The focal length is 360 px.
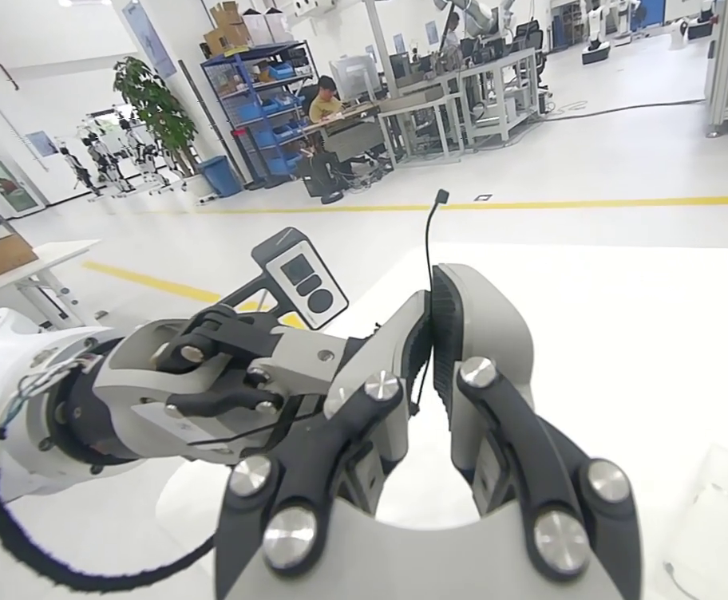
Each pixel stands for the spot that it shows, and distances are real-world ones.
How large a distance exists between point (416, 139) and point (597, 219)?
2.724m

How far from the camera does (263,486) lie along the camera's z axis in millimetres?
72

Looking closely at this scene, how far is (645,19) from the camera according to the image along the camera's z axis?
4.252 meters

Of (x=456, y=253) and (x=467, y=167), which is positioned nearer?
(x=456, y=253)

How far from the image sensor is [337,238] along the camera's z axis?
9.377ft

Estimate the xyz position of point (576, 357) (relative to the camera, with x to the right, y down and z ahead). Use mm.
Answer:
(244, 65, 370)

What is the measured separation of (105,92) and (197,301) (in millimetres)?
5532

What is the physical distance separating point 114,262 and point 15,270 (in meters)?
1.943

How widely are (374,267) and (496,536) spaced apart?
2.191 meters

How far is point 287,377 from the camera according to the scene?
0.159 metres

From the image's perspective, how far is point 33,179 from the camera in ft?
20.129

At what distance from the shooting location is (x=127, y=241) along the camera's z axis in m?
4.821

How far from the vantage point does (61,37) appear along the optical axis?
586.3 cm

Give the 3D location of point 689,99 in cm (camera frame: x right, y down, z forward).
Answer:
(311.1, -193.1, 282.0)

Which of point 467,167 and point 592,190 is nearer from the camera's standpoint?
point 592,190

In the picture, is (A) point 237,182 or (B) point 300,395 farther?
(A) point 237,182

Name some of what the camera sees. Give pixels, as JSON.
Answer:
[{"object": "thin black zip tie", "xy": [429, 243]}]

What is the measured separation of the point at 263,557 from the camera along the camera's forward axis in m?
0.060
